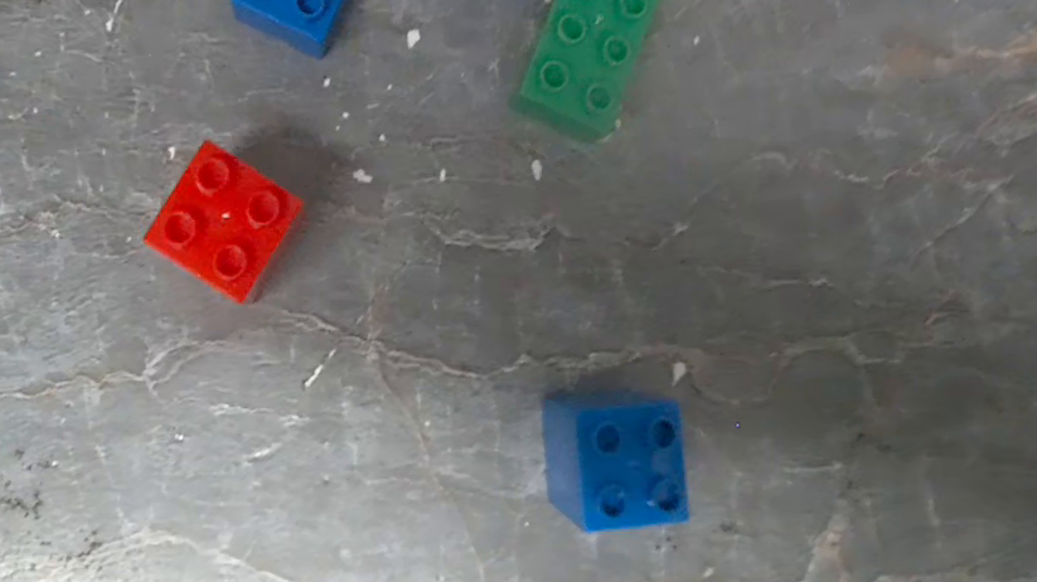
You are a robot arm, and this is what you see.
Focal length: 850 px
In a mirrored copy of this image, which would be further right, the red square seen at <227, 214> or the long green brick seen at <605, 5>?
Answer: the red square
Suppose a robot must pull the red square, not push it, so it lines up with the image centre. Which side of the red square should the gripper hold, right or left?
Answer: right
